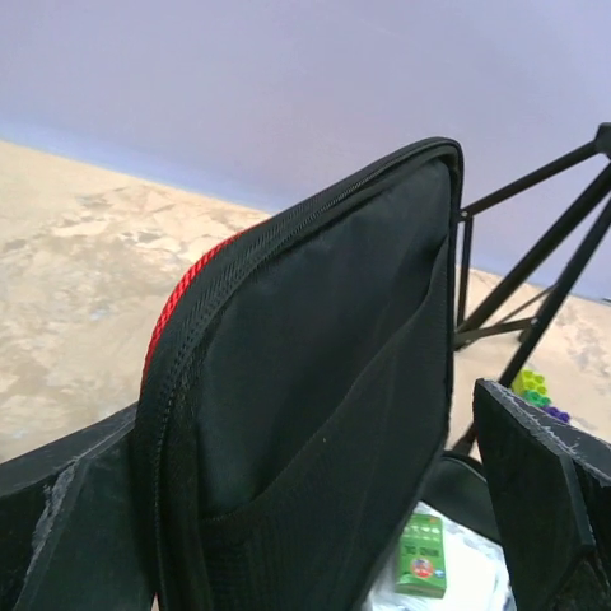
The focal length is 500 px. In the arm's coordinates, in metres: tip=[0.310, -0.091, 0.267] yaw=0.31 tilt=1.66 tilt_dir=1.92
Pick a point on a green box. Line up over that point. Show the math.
Green box: at (420, 572)
Going straight down, the gripper lands: below the picture
Offset right in the picture ~ 0.153 m
Offset up in the picture ~ 0.036 m
Picture right, in the arm's axes = (cos(yaw), sin(yaw)) = (cos(0.31), sin(0.31)) = (0.952, 0.305)
Picture up, in the arm's axes = (-sin(yaw), cos(yaw)) = (-0.305, 0.952)
Move = offset right * picture right + offset up * picture up = 0.153 * (0.952, 0.305) + 0.036 * (-0.305, 0.952) = (0.135, 0.081) m
New position = tip + move = (0.310, -0.091) + (0.135, 0.081) = (0.445, -0.010) m
Distance to move = sqrt(0.135**2 + 0.081**2) = 0.157 m
Already lined up (within 0.02 m)? 0.157 >= 0.02, so no
